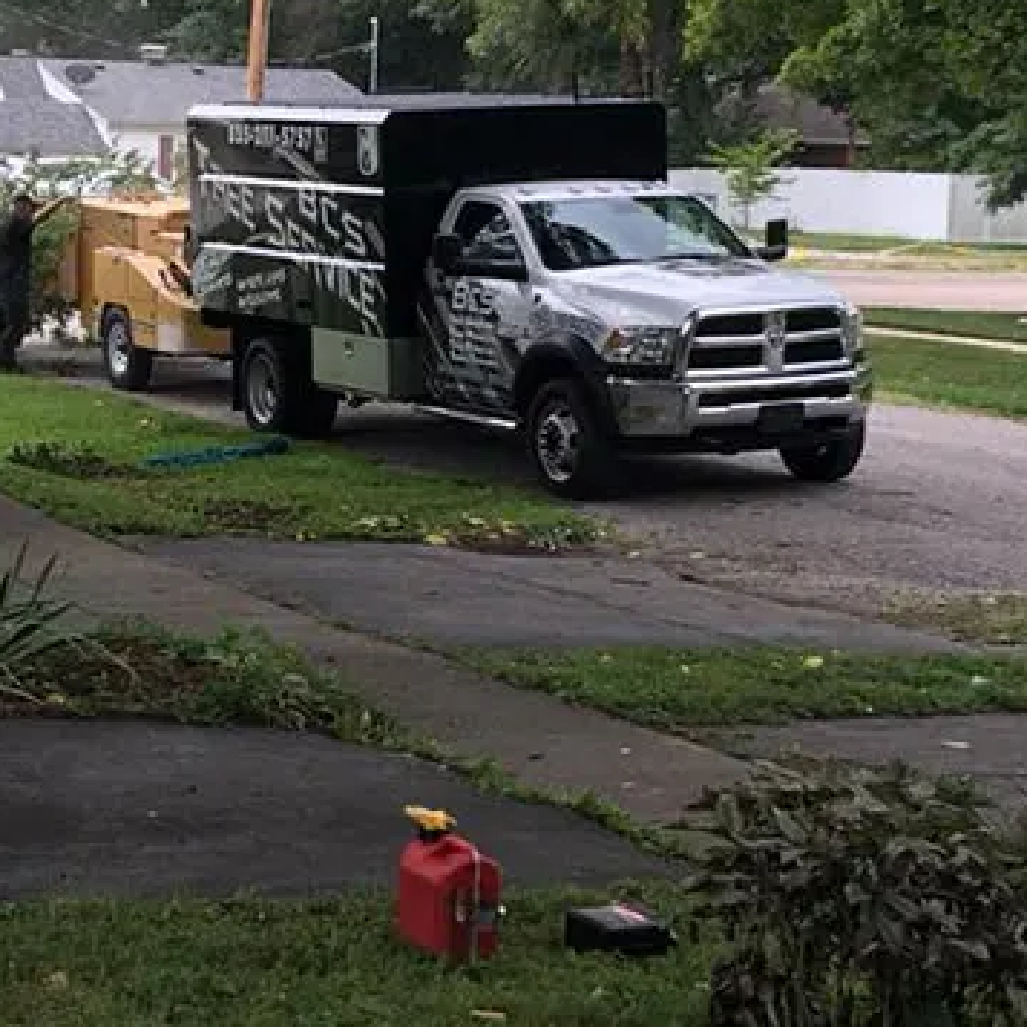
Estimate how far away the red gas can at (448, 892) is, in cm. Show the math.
Endpoints: (446, 812), (446, 961)
Actual span: about 33.9 cm
Apparent span = 961 - 812 = 149 px
Focal length: about 2120 px
Depth = focal length * actual span / apparent span = 2120 * 33.9 / 149 = 482.3 cm
